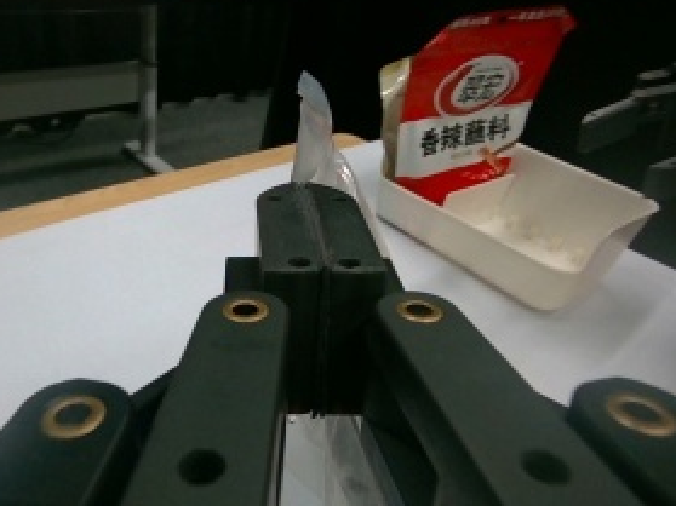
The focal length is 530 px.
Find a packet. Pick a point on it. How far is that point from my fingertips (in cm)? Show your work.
Where the fingertips would meet: pixel (292, 231), depth ≈ 10.8 cm
Packet: pixel (459, 90), depth ≈ 49.0 cm
Forward = object depth - fingertip depth = 49.0 - 10.8 = 38.2 cm
Right of the fingertips ≈ 17.3 cm
Down from the fingertips ≈ -14.9 cm
Total distance = √(forward² + right² + down²) = √(38.2² + 17.3² + (-14.9)²) = 44.5 cm
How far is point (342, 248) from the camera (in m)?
0.093
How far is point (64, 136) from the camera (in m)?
2.225
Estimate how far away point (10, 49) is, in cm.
189.1
